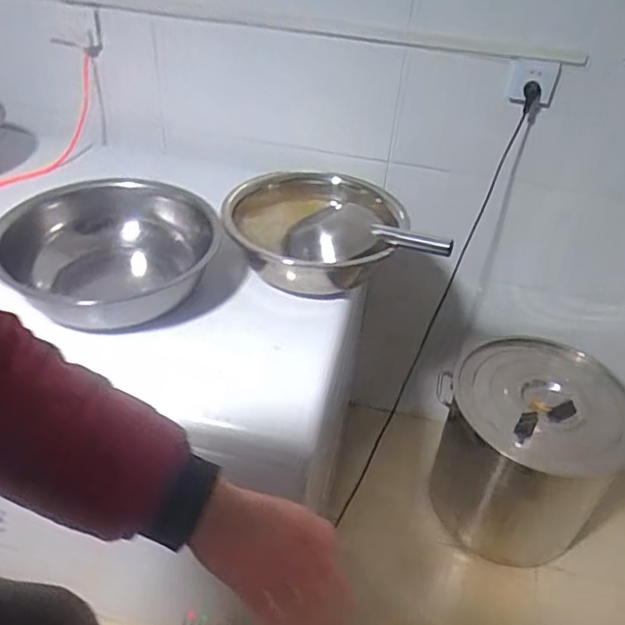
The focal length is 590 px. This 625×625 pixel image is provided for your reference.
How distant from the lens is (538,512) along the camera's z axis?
1.692m

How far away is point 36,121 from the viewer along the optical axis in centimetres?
147.7

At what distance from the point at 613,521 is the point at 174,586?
1.256 meters

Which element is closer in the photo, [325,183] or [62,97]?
[325,183]

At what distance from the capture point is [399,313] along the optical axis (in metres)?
1.721

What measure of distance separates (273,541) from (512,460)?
104.0cm

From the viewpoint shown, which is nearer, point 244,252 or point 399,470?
point 244,252

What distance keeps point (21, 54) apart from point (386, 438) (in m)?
1.443

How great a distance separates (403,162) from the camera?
151.3 centimetres

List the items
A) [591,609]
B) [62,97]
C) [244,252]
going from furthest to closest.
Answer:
[591,609] → [62,97] → [244,252]

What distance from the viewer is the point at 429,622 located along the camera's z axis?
1.592 metres

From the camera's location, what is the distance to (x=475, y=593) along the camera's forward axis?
64.37 inches

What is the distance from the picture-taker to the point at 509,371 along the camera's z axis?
1.595 meters

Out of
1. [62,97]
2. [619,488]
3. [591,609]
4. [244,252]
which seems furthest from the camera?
[619,488]

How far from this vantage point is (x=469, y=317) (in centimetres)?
188.9

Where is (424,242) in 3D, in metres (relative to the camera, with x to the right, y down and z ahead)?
(0.190, -0.118, 1.001)

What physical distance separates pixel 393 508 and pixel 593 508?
1.858 feet

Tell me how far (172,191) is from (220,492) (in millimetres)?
764

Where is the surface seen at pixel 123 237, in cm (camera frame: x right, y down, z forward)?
(-35.1, -13.9, 109.6)

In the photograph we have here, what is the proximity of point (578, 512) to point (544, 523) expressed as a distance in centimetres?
10.1

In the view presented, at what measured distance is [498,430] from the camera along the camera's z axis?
4.708ft

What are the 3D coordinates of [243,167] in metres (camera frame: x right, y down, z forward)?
(-0.170, -0.356, 1.450)

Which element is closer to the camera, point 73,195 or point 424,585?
point 73,195
